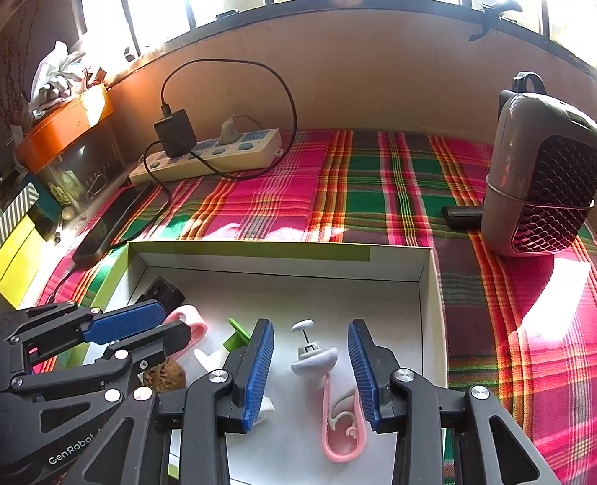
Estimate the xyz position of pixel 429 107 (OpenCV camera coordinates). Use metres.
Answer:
(0.188, -0.203, 0.305)

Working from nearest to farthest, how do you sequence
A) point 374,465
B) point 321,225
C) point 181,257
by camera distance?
point 374,465
point 181,257
point 321,225

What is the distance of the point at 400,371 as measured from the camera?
0.075m

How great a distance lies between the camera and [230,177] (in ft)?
0.994

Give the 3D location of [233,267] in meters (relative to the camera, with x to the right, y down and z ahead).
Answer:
(-0.049, 0.018, 0.187)

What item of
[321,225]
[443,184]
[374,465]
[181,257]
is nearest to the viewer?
[374,465]

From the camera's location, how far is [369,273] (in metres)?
0.162

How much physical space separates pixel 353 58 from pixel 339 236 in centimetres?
27.1

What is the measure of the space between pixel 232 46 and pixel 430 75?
0.292 meters

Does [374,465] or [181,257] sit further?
[181,257]

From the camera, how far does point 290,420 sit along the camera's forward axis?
0.115 metres

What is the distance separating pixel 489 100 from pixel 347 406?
1.361 ft

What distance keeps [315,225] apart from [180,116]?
0.899ft

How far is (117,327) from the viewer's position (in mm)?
122

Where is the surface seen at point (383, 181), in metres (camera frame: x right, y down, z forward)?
(0.089, -0.065, 0.257)

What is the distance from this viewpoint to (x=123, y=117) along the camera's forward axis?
0.416 meters

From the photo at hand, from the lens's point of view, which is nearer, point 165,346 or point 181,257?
point 165,346

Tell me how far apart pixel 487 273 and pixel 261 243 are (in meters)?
0.169

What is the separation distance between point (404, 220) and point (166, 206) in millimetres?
274

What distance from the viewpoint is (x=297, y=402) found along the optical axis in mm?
122

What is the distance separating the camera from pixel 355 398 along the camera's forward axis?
0.348ft

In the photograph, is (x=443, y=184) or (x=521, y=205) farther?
(x=443, y=184)

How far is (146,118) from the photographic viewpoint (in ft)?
1.364
